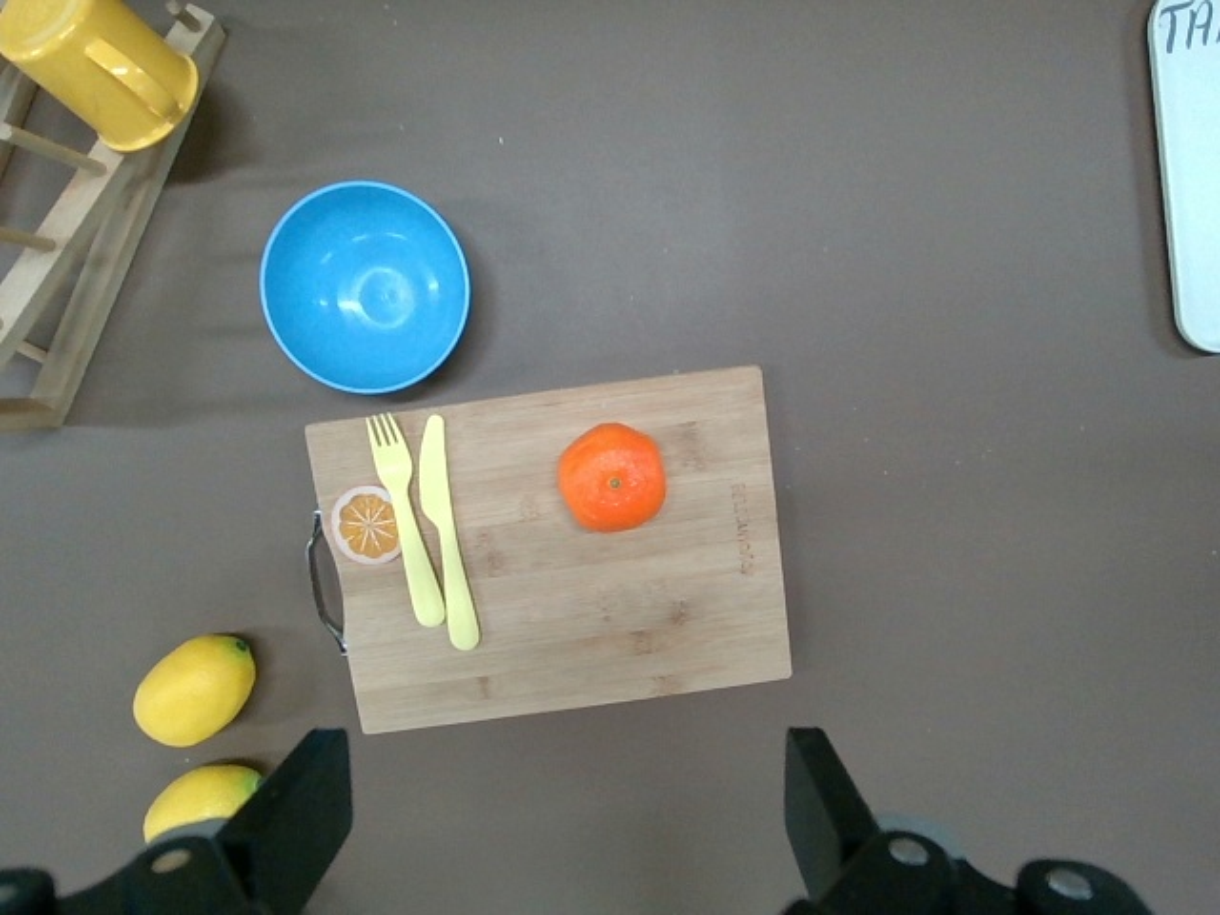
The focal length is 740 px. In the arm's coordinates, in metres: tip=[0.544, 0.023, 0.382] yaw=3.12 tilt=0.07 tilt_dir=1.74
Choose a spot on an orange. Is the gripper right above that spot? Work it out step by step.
Orange: at (612, 471)
Spot straight below the gripper: (593, 484)
Offset right in the picture: about 0.013 m
Offset up in the picture: about 0.008 m
Picture right, in the arm's axes = (cos(yaw), sin(yaw)) = (cos(3.12), sin(3.12)) = (-1.000, 0.022)
Picture up, in the arm's axes = (-sin(yaw), cos(yaw)) = (-0.022, -1.000)
Move = offset right * picture right + offset up * picture up = 0.013 * (-1.000, 0.022) + 0.008 * (-0.022, -1.000) = (-0.013, -0.008) m
New position = tip + move = (0.544, 0.023) + (-0.013, -0.008) = (0.531, 0.015) m
Length of the move = sqrt((-0.013)^2 + (-0.008)^2) = 0.015 m
Lined up (within 0.02 m)? 0.015 < 0.02, so yes
